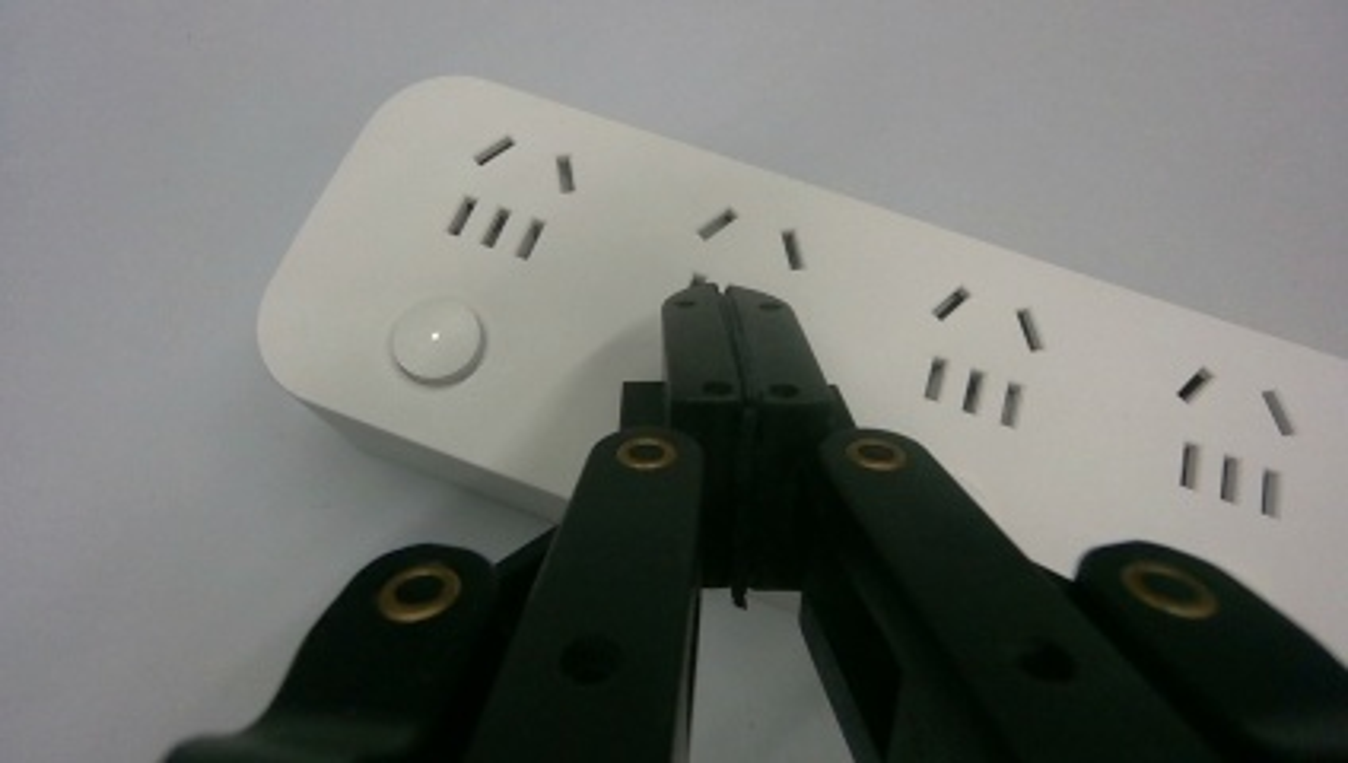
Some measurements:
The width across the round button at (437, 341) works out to 1.4 cm.
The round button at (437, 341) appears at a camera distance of 11.1 cm.
